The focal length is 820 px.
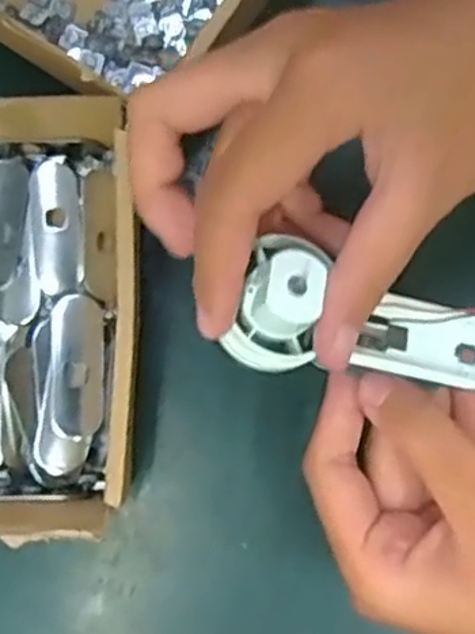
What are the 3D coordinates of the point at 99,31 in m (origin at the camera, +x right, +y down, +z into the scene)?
(-0.056, -0.116, 0.324)

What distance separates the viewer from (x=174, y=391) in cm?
31.8

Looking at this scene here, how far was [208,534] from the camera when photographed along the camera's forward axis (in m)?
0.316

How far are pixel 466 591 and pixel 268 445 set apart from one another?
0.310 feet

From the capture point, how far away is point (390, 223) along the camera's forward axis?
0.229 m

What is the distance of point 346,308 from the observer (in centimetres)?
23.3

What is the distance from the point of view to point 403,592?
10.03 inches

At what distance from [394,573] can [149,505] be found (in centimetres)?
9.9

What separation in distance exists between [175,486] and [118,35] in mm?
178

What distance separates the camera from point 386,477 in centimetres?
28.2

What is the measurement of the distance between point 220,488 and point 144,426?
3.7 cm

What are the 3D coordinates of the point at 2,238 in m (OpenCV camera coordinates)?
(-0.091, -0.031, 0.314)

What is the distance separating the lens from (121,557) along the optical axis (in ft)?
1.032

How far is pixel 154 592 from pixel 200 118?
0.582 ft

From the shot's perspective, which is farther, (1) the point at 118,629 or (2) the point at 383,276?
(1) the point at 118,629

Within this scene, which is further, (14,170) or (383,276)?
(14,170)

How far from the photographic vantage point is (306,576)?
0.315 m

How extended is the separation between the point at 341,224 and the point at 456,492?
0.089 m

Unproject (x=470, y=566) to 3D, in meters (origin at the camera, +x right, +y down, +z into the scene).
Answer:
(0.068, 0.072, 0.250)

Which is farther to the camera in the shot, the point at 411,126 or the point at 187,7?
the point at 187,7

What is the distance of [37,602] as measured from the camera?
1.035 feet
